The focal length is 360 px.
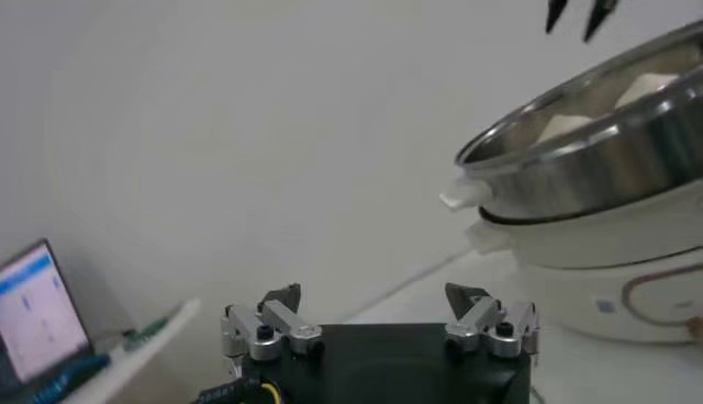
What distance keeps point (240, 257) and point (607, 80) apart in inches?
27.11

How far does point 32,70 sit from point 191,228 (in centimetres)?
42.2

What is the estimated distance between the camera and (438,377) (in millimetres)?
136

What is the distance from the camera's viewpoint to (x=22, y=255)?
712 mm

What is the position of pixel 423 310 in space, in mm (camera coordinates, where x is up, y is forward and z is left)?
(-178, 612, -116)

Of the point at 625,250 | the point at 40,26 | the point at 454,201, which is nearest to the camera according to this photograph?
the point at 625,250

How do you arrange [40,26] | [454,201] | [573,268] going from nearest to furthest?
1. [573,268]
2. [454,201]
3. [40,26]

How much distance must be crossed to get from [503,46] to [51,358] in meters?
1.055

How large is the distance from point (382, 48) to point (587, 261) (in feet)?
1.677

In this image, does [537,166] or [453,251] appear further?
[453,251]

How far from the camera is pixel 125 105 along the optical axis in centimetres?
69.8

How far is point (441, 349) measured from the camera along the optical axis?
0.156 metres

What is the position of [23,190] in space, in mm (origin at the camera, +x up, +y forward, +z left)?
(30, 729, 677)

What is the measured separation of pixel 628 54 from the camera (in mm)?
446

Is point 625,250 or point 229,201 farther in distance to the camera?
point 229,201

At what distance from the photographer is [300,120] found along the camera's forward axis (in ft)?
2.280

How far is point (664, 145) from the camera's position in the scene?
257 millimetres

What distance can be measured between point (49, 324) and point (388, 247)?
0.686 metres

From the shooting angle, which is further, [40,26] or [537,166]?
[40,26]

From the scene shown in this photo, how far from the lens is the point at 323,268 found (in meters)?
0.744

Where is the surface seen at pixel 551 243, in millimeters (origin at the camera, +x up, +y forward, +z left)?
(-36, 338, -186)

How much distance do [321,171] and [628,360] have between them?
539 mm

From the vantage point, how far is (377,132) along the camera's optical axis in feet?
2.279
